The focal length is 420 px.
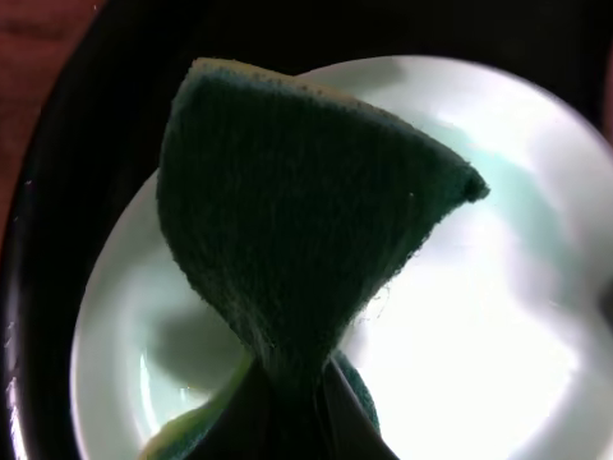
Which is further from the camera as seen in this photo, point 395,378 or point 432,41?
point 395,378

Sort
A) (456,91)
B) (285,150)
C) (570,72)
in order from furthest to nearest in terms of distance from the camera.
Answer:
(570,72) > (456,91) > (285,150)

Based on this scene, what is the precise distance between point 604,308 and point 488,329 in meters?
0.040

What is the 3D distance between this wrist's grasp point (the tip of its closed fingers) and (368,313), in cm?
5.1

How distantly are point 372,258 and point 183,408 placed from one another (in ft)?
0.298

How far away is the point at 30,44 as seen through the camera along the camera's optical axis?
0.350 feet

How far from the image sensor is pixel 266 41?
118 mm

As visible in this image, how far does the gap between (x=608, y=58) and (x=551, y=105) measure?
0.150ft

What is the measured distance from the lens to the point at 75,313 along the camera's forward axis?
120mm

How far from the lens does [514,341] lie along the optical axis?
0.500 ft

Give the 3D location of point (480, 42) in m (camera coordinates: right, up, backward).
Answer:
(0.054, 0.058, -0.129)

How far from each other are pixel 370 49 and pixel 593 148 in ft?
0.236

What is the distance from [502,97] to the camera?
0.384 ft

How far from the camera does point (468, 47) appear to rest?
0.129 metres

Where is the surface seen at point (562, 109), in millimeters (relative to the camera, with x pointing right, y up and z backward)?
(72, 34, -117)

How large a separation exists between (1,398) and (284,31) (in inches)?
5.17

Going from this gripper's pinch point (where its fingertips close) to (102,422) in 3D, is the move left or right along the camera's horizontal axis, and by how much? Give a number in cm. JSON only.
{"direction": "left", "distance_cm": 5.7}

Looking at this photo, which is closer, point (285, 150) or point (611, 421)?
point (285, 150)

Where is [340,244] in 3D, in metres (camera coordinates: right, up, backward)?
(0.006, -0.003, -0.075)

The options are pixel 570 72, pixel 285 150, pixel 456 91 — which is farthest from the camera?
pixel 570 72

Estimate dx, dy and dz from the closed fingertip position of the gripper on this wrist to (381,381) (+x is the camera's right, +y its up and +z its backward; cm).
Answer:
(3.0, -1.9, -5.1)

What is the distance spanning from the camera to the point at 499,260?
144 millimetres

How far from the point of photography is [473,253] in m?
0.142

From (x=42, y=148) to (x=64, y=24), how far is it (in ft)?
0.111

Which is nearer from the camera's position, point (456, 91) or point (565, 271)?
point (456, 91)

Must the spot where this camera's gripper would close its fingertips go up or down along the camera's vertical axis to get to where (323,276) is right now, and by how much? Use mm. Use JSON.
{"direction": "up", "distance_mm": 25}

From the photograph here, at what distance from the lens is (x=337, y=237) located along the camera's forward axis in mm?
75
